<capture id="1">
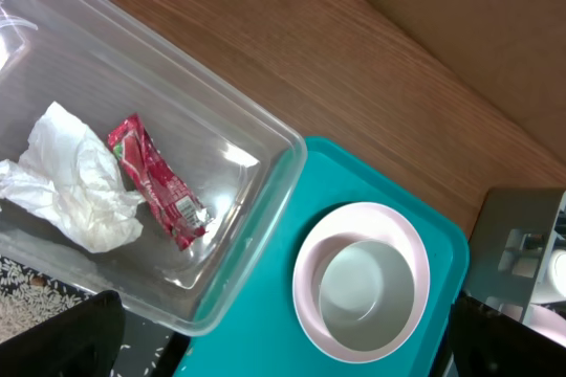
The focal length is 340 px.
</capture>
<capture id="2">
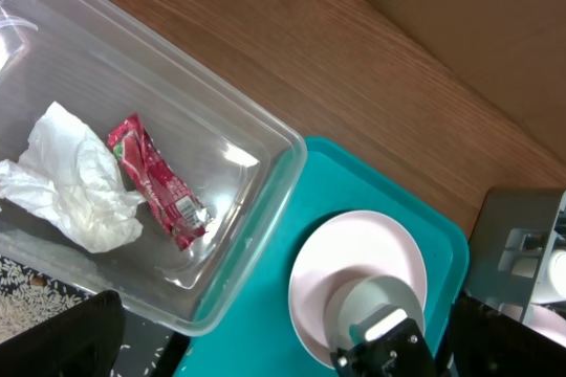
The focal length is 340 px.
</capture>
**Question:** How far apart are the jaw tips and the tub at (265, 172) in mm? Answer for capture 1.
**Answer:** Approx. 293 millimetres.

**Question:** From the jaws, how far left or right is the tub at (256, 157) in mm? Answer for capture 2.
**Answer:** 37 millimetres to the left.

